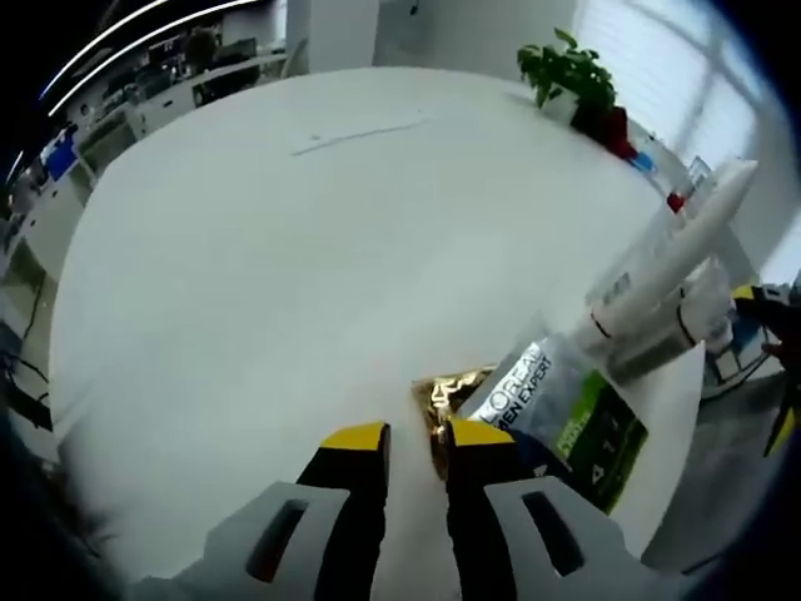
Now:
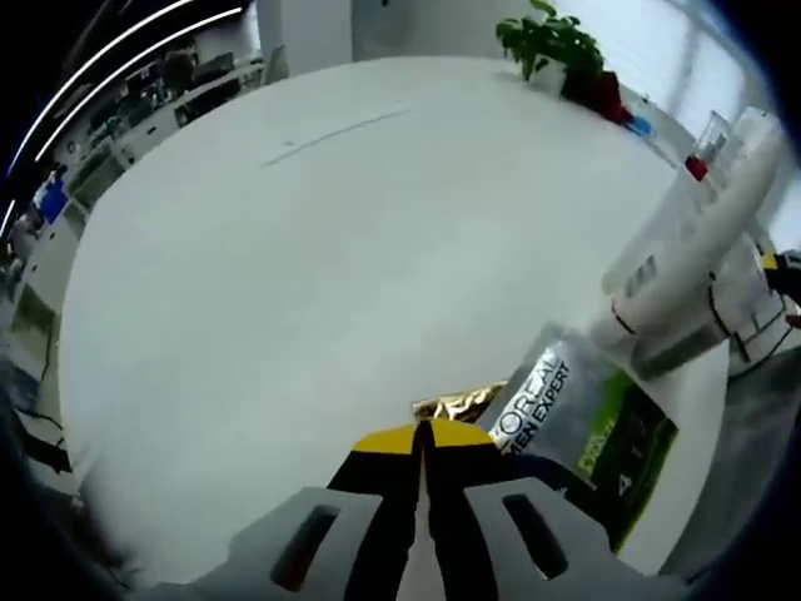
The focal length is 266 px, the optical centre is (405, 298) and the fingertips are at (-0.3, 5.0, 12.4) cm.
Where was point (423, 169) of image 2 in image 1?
[437, 180]
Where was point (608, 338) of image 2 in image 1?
[588, 341]
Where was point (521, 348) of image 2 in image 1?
[510, 338]
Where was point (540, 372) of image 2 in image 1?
[525, 361]
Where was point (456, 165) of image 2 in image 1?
[466, 181]
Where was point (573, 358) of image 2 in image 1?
[555, 355]
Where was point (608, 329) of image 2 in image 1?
[588, 333]
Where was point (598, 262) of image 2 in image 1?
[585, 278]
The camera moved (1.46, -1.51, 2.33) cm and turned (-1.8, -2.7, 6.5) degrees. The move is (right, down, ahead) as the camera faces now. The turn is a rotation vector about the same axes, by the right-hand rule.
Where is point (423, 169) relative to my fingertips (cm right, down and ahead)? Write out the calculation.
In image 1: (437, 180)
Lens distortion: small
With the camera's turn undone = (437, 180) rotated by (1.8, 2.7, -6.5) degrees = (436, 166)
Shift in x = 436 - 423 = 13 px
Pixels from centre = 436 - 405 = 31 px
Depth = (focal length · move right - pixels from centre · move ahead) / shift = (266 · 1.46 - 31 · 2.33) / 13 = (388.36 - 72.23) / 13 = 316.13 / 13 = 24.3 cm
Right of the camera ≈ 1.8 cm
Down from the camera ≈ -12.9 cm
From the fingertips = (right, down, depth) - fingertips = (1.8, -12.9, 24.3) - (-0.3, 5.0, 12.4) = (2.1, -17.9, 11.9) cm
Is that point where the fingertips would close? no
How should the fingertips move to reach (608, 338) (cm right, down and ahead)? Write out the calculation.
In image 1: (588, 341)
Lens distortion: too large to triangulate
Estimated depth ≈ 13.4 cm
Right of the camera ≈ 13.2 cm
Down from the camera ≈ 2.6 cm
From the fingertips = (right, down, depth) - fingertips = (13.2, 2.6, 13.4) - (-0.3, 5.0, 12.4) = (13.5, -2.4, 1.0) cm
Is that point where the fingertips would close? no
